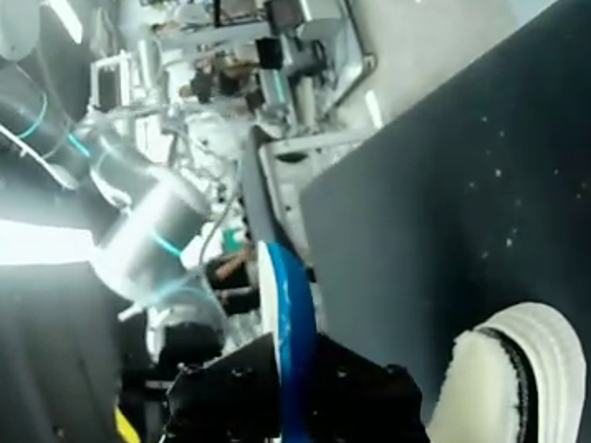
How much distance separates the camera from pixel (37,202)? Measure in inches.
I'd estimate 121.5 in.
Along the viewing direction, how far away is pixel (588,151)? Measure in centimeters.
That's 11.5 cm.
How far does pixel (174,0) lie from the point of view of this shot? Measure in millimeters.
Close to 2028 mm.
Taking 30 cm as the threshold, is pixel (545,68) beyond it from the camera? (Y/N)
N
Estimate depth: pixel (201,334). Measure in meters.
The depth is 0.346 m.
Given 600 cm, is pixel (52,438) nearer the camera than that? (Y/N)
Y
